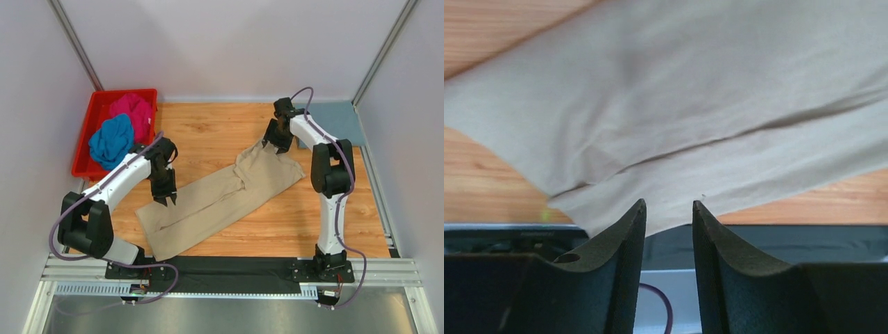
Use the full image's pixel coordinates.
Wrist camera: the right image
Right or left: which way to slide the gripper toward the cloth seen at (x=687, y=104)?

Right

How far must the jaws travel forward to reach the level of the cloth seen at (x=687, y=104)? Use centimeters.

8.0cm

